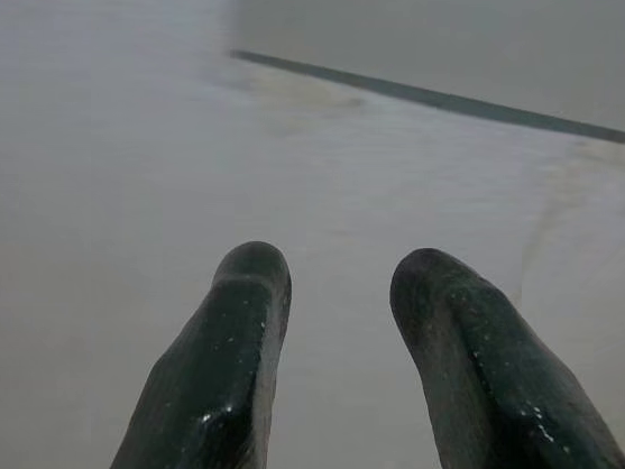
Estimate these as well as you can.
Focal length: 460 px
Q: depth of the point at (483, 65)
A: 31.1 cm.
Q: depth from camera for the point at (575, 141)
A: 34.4 cm.
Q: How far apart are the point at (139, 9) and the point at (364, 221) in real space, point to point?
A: 22.2 cm.
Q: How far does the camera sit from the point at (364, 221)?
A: 37.6 cm.
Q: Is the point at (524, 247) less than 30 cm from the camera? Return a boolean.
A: False
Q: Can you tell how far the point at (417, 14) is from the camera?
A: 29.3 cm.
